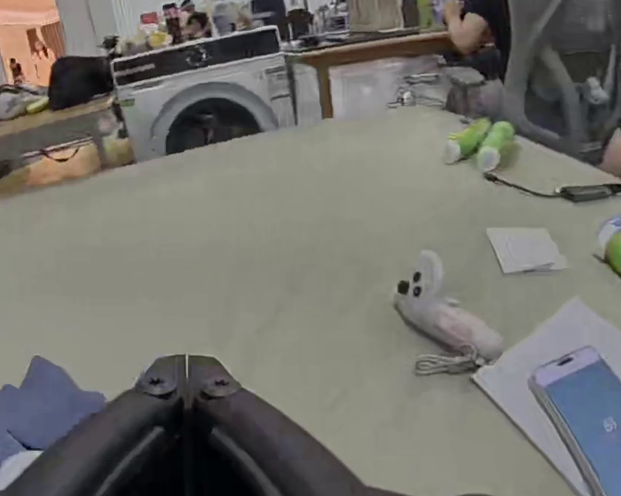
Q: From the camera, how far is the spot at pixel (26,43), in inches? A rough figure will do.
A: 188 inches.
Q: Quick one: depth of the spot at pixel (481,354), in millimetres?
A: 349 millimetres.
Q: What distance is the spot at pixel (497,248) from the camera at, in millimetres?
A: 491 millimetres.
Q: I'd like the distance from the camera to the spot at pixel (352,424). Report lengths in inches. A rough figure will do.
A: 13 inches.
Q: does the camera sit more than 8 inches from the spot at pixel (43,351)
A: Yes.
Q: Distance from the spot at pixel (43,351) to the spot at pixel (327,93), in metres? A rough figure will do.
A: 1.31 metres.
